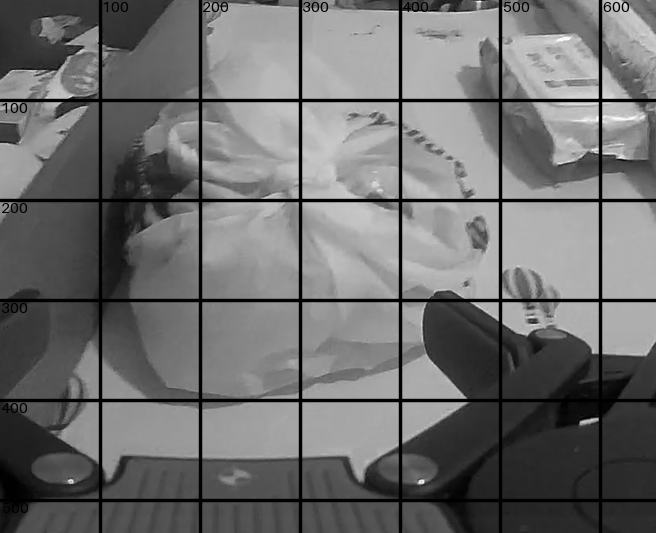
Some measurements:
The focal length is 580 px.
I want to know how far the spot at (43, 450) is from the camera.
Maybe 6 cm.

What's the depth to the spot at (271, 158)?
Looks like 30 cm.

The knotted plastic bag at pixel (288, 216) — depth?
Roughly 29 cm from the viewpoint.

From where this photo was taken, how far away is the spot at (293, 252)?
Approximately 28 cm.

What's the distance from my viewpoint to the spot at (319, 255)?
Roughly 28 cm.

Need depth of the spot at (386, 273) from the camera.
I'd say 30 cm.

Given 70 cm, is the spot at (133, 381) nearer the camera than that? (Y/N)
Y.

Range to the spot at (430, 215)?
32 cm, roughly.

